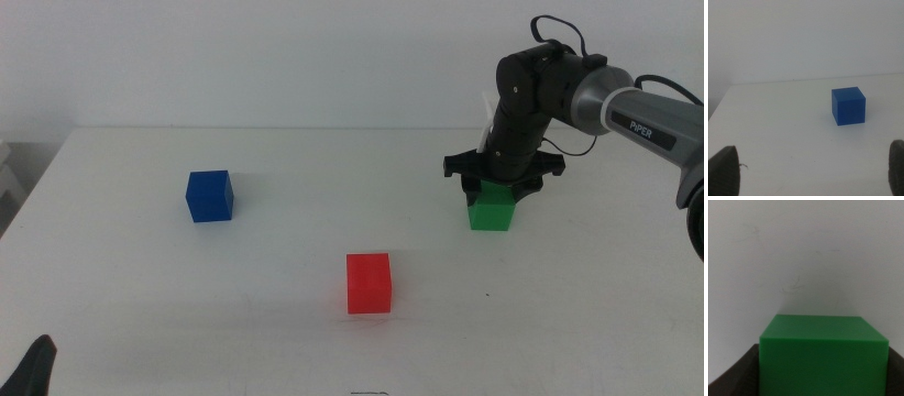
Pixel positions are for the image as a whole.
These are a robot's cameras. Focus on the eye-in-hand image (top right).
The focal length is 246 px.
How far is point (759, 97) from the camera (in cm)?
58.1
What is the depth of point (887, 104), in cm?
50.5
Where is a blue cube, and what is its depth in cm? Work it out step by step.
Position in the image: (848, 106)
Endpoints: (847, 87), (850, 124)
Size in pixels = √((850 - 847)² + (124 - 87)²) = 37 px
Physical size ≈ 6.8 cm
Depth = focal length × physical size / size in pixels = 246 × 6.8 / 37 = 45.2 cm
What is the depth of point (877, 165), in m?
0.352
